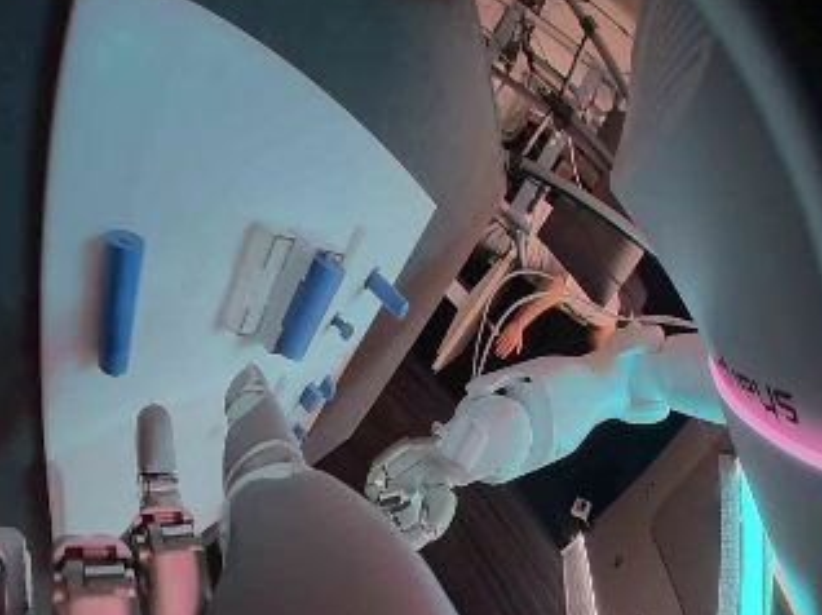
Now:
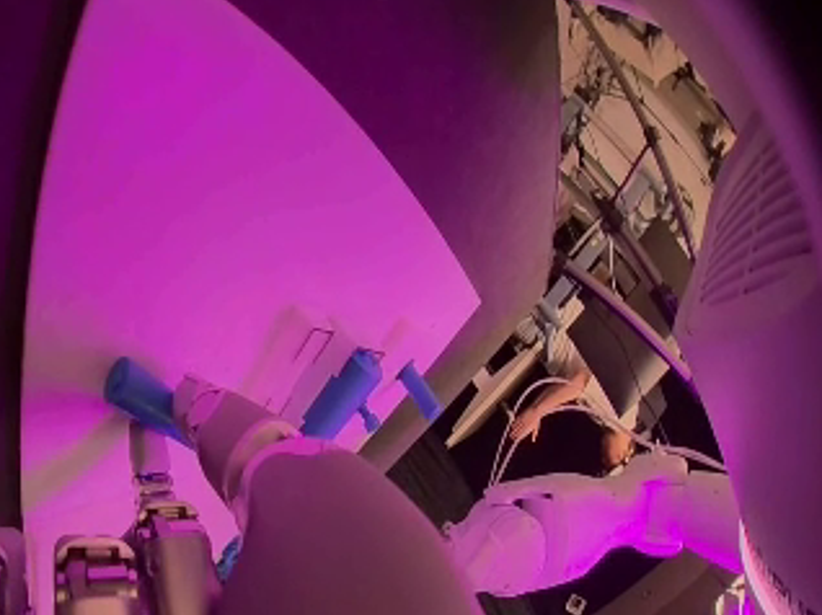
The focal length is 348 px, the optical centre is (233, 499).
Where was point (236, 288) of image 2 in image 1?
[207, 211]
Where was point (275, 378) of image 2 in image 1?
[250, 290]
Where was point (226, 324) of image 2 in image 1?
[202, 244]
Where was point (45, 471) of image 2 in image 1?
[62, 399]
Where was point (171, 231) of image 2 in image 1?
[151, 169]
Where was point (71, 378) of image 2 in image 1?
[80, 304]
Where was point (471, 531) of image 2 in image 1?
[457, 423]
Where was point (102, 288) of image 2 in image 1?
[100, 222]
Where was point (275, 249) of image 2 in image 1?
[235, 174]
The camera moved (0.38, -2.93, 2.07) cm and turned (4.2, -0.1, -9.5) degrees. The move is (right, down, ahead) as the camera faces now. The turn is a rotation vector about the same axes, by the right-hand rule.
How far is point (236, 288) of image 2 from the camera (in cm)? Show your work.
In image 1: (207, 211)
Lens distortion: too large to triangulate
Depth by eye ≈ 11.7 cm
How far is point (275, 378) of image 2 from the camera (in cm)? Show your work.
In image 1: (250, 290)
Lens distortion: too large to triangulate
Depth by eye ≈ 15.9 cm
